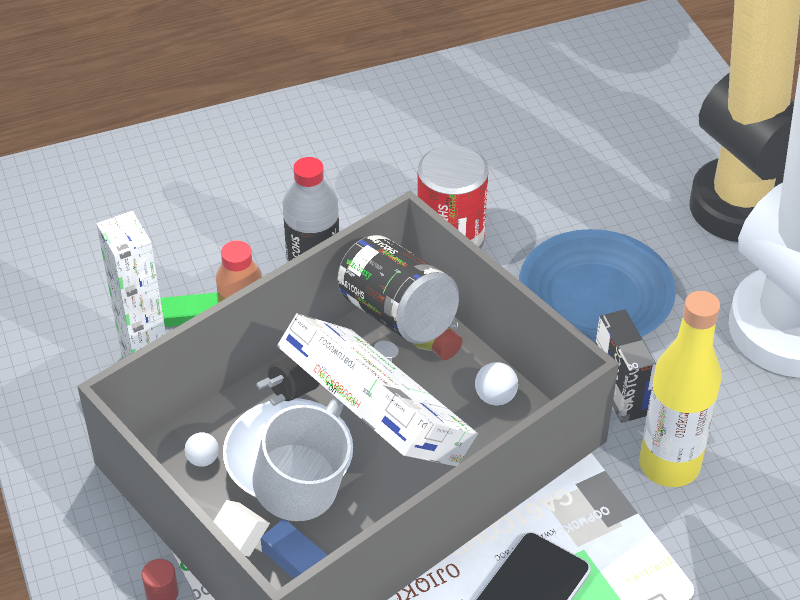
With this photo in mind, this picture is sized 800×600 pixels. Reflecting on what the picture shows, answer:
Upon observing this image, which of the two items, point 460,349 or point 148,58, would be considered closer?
point 460,349

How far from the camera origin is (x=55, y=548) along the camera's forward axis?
154.3 cm

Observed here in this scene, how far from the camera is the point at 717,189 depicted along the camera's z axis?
1.81 metres

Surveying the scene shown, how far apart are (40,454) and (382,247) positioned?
39.1cm

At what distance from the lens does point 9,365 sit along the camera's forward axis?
1691mm

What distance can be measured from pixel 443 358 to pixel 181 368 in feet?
0.87

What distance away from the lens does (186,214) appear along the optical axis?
183.8 cm

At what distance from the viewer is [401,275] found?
1576mm

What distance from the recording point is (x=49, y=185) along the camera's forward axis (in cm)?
186.9

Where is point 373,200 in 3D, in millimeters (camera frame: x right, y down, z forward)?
(-30, -111, 1853)

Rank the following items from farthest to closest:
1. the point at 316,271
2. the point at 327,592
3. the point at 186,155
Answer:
the point at 186,155 > the point at 316,271 > the point at 327,592

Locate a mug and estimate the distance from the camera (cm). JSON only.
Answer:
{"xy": [304, 457], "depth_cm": 155.7}

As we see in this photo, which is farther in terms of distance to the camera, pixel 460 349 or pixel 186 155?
pixel 186 155

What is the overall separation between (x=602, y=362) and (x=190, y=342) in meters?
0.39

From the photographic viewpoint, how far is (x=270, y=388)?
1.67 meters

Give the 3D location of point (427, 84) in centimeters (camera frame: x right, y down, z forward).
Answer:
(3.3, -25.9, 198.6)

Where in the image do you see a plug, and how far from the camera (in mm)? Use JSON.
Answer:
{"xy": [287, 381], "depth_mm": 1596}

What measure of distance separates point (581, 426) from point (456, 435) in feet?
0.43

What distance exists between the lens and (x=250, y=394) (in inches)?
65.36
